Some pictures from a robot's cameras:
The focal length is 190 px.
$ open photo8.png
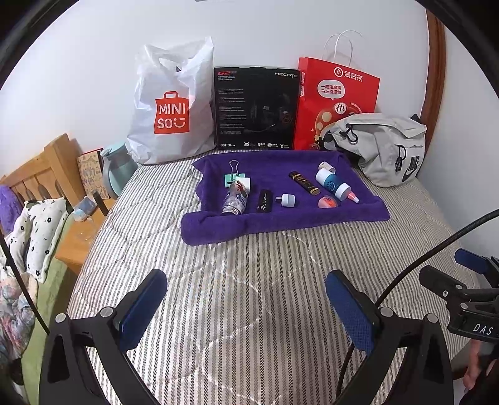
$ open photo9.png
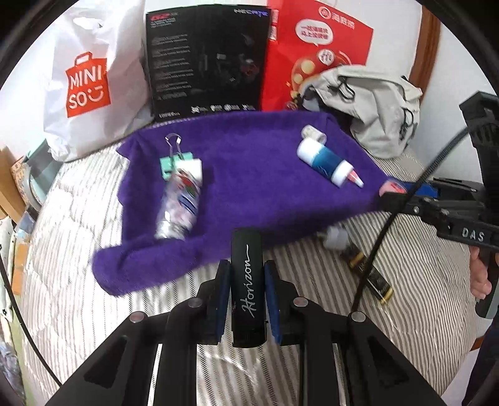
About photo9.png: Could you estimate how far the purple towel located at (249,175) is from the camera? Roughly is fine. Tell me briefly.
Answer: Approximately 24 centimeters.
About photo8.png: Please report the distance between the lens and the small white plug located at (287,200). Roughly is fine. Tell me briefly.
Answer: I'd say 33 centimeters.
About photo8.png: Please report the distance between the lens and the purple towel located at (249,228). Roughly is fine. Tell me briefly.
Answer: Close to 30 centimeters.
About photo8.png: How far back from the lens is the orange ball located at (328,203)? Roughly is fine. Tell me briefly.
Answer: It's about 33 centimeters away.
